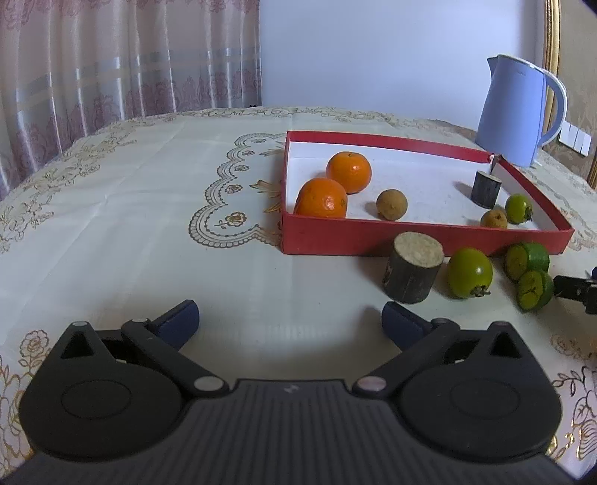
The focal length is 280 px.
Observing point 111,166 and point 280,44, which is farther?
point 280,44

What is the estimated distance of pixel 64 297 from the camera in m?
0.15

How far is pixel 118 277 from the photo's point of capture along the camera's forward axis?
16.9 cm

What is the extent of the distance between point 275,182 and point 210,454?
0.870 feet

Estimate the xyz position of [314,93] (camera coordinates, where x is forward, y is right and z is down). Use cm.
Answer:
(112.0, 10.1, -64.3)

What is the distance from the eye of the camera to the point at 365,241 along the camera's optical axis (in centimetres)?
18.3

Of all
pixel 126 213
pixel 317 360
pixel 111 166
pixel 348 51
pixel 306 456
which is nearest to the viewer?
pixel 306 456

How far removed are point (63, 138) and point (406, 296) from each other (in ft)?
2.65

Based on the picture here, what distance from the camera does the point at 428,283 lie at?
0.497ft

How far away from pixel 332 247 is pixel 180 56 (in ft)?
3.07

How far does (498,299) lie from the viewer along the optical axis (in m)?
0.16

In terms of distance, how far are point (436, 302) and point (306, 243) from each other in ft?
0.32

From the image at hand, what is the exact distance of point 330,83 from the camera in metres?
1.07

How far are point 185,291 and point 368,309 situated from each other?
0.11 metres

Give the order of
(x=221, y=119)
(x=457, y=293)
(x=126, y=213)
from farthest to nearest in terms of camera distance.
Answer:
(x=221, y=119) → (x=126, y=213) → (x=457, y=293)

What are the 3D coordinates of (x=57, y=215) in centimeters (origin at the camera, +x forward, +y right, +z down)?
(23.0, -26.4, -2.5)

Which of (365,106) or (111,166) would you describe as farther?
(365,106)

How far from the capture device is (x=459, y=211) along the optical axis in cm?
25.2

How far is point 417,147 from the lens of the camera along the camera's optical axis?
0.33m

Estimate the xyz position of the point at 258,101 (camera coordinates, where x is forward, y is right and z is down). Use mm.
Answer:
(1232, -160, -661)

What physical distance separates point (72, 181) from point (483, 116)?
764 mm

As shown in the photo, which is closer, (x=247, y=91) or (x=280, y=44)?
(x=280, y=44)

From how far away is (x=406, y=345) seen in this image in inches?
4.23
